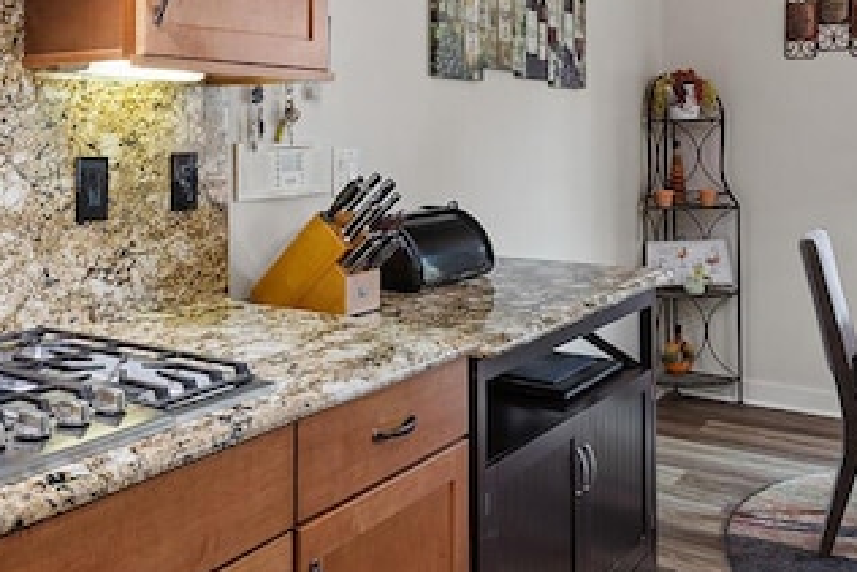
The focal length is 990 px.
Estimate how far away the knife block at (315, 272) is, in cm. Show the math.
Opposite edges: (250, 293), (380, 293)
Physical span ~ 28.1 cm
Span in the image = 380 - 250 = 130 px
Distance = focal length * physical span / span in the image = 990 * 28.1 / 130 = 214.0 cm
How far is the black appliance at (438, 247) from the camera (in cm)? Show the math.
Opposite edges: (381, 266), (494, 265)
Physical span ~ 29.1 cm
Span in the image = sqrt((494 - 381)**2 + (266 - 265)**2) = 113 px
Distance = focal length * physical span / span in the image = 990 * 29.1 / 113 = 254.9 cm
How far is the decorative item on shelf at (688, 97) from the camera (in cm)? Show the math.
Opposite edges: (645, 99), (720, 100)
Physical span ~ 34.8 cm
Span in the image = sqrt((720 - 645)**2 + (100 - 99)**2) = 75 px
Distance = focal length * physical span / span in the image = 990 * 34.8 / 75 = 459.4 cm
